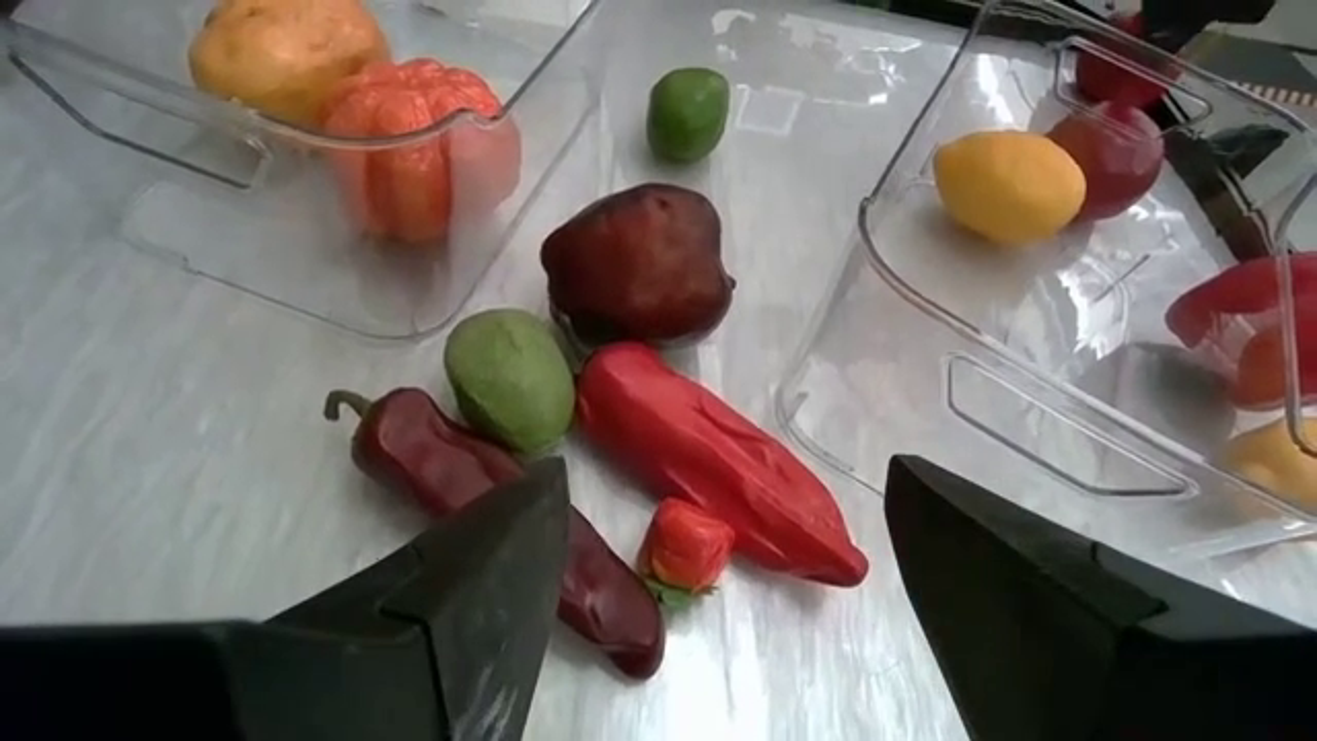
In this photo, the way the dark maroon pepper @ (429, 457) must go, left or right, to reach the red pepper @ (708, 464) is right.
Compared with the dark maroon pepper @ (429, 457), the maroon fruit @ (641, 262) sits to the right in the photo.
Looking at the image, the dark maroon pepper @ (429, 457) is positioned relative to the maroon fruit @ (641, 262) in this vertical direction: down.
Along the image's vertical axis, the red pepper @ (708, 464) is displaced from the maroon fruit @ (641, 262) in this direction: down.
